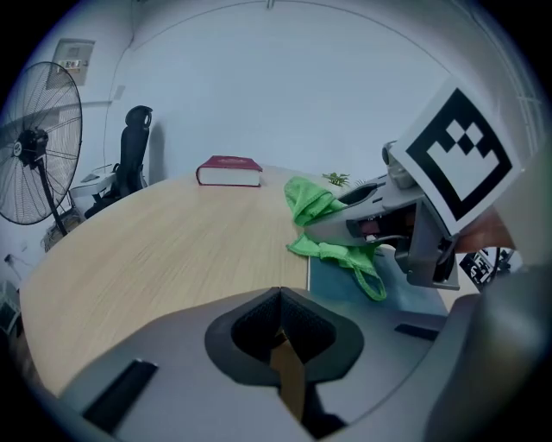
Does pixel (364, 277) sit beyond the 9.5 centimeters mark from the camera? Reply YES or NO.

YES

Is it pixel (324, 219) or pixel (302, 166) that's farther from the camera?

pixel (302, 166)

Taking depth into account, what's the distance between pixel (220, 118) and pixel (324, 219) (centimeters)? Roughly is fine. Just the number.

105

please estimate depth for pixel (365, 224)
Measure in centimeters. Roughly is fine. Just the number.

9

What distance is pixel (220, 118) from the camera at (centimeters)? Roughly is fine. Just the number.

73

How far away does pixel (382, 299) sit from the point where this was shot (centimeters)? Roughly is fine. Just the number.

11

